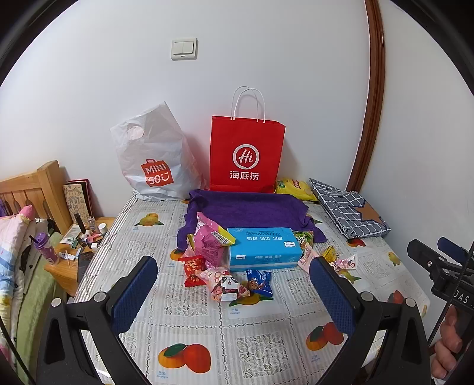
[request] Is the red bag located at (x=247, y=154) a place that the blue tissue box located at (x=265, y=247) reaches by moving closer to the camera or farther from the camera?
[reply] farther
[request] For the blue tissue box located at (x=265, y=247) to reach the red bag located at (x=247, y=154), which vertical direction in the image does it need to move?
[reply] up
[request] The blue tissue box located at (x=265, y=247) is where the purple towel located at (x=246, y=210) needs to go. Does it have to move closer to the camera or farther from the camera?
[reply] closer
